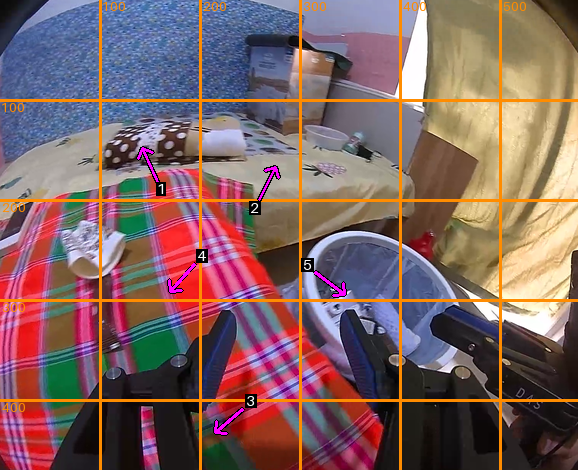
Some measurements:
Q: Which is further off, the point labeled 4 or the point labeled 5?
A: point labeled 5
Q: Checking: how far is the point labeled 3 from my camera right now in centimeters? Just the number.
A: 11.7
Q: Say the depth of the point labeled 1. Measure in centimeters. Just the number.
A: 58.3
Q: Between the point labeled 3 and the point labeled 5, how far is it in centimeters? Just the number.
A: 20.7
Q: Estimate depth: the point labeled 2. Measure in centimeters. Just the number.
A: 74.6
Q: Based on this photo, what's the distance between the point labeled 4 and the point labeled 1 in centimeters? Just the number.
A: 59.4
